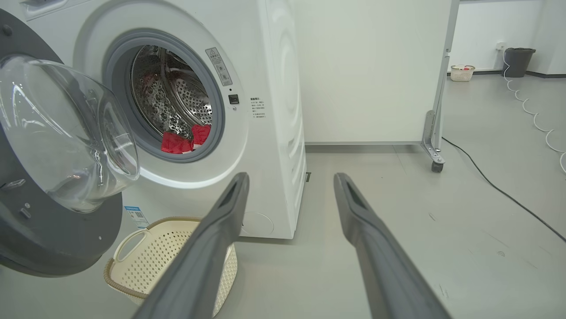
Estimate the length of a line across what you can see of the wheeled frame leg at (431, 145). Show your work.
True size ≈ 24.9 cm
Opposite edges: (426, 117), (436, 172)
Size in pixels = √((436 − 426)² + (172 − 117)²) = 56 px
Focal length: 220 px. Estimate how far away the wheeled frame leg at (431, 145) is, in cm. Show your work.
Depth = focal length × true size / size in pixels = 220 × 24.9 / 56 = 97.8 cm
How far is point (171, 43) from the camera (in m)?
0.438
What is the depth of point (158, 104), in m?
0.674
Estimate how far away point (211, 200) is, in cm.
63.5
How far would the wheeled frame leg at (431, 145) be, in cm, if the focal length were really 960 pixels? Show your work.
Depth = focal length × true size / size in pixels = 960 × 24.9 / 56 = 426.9 cm
